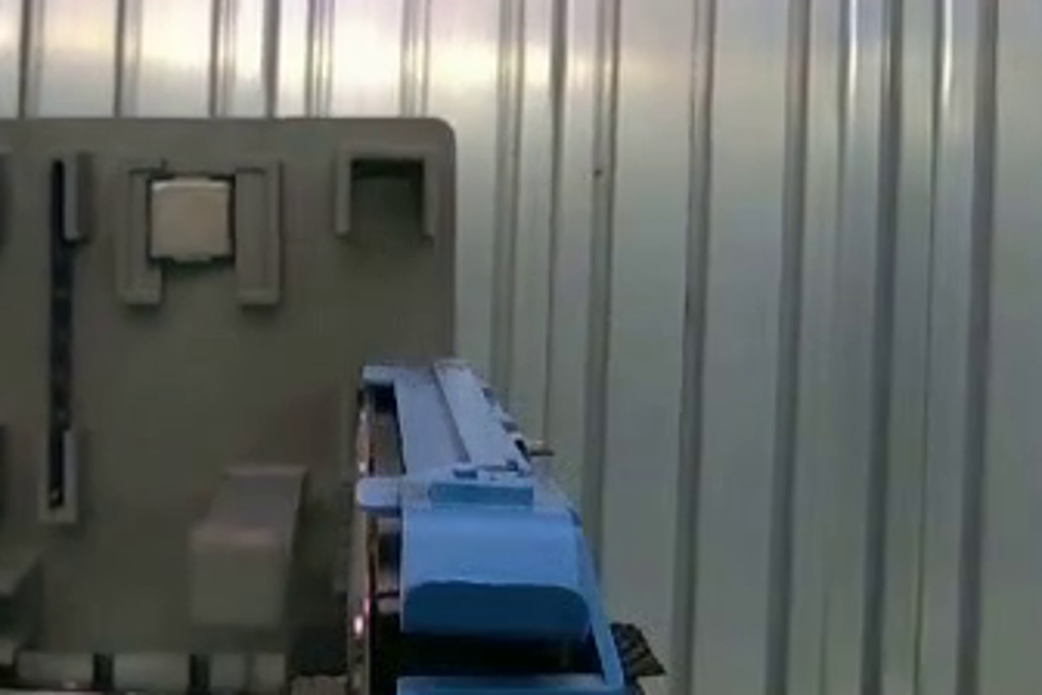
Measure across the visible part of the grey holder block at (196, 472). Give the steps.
Real size ≈ 23.5 cm
Edge pixels: (191, 688), (205, 118)
Size in pixels = √((205 − 191)² + (688 − 118)²) = 570 px
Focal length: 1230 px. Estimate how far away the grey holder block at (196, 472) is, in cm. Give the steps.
Distance from the camera = focal length × real size / size in pixels = 1230 × 23.5 / 570 = 50.7 cm
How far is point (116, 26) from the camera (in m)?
0.511
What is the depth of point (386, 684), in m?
0.118
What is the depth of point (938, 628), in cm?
50.7
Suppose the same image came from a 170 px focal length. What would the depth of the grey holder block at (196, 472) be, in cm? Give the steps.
Distance from the camera = focal length × real size / size in pixels = 170 × 23.5 / 570 = 7.0 cm
